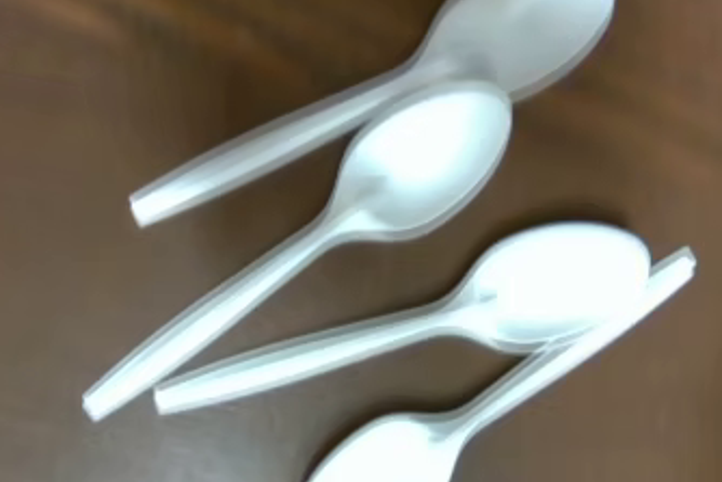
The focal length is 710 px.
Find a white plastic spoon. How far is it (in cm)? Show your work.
Pixel: (424, 156)
Endpoints: (100, 418), (504, 96)
Size in the image = √((504 − 100)² + (418 − 96)²) = 517 px
Actual size ≈ 16.9 cm
Distance from the camera = focal length × actual size ÷ size in the image = 710 × 16.9 ÷ 517 = 23.2 cm
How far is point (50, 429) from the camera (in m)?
0.23
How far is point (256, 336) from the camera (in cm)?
23.7
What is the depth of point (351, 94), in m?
0.23
